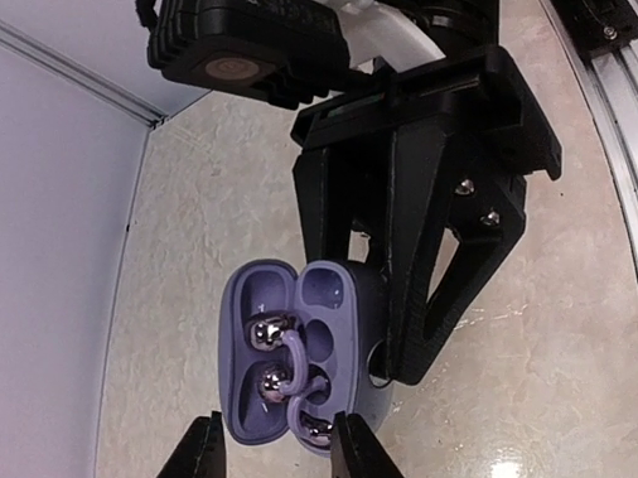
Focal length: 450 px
Along the approach axis only, how far from the fingertips to the purple-grey charging case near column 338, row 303? I need it in m. A rough figure will do.
0.04

How should I move, left or right, to get my gripper in line with the purple-grey charging case?
right

